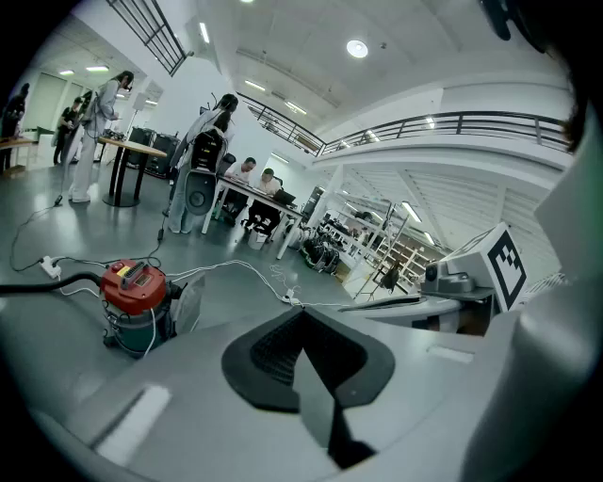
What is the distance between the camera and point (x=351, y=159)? Estimated at 3261 mm.
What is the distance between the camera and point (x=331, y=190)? Estimated at 3675 mm.
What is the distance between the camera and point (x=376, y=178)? Estimated at 3907 mm.
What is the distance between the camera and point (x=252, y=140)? Estimated at 3424 mm.
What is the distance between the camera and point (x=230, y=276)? Estimated at 1254 mm.
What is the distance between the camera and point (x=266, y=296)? Estimated at 1272 mm.
